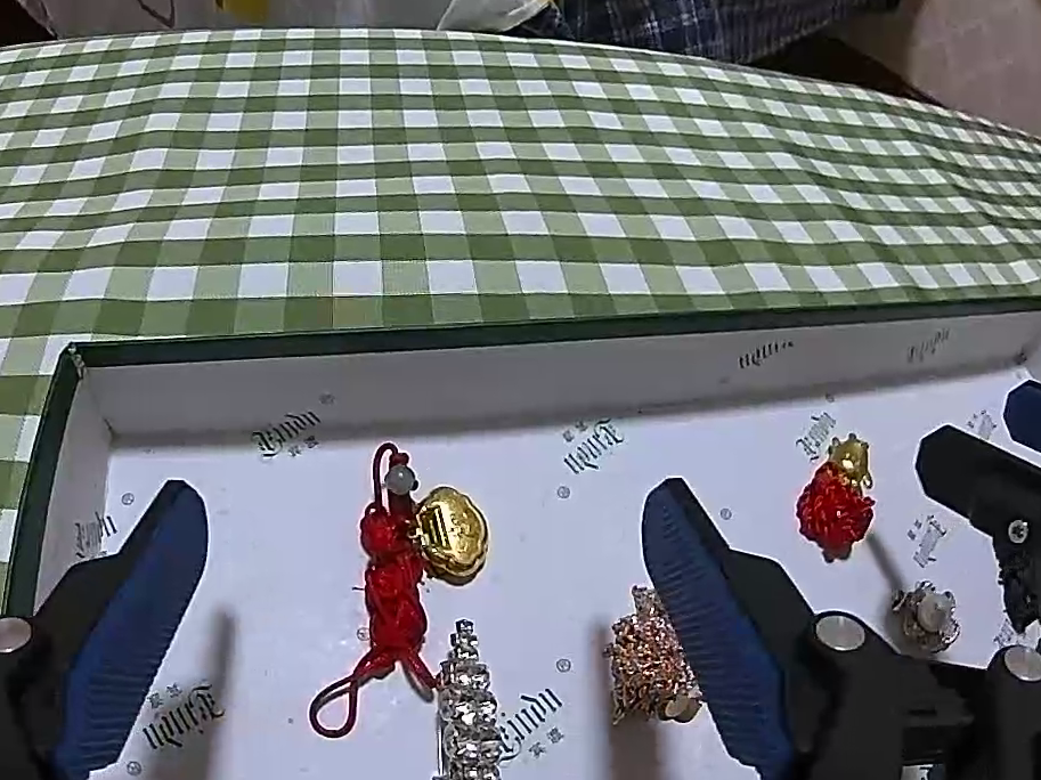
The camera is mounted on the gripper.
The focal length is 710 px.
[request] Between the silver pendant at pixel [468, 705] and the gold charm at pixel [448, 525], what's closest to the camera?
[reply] silver pendant
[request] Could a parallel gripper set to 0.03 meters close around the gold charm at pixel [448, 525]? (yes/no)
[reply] Yes.
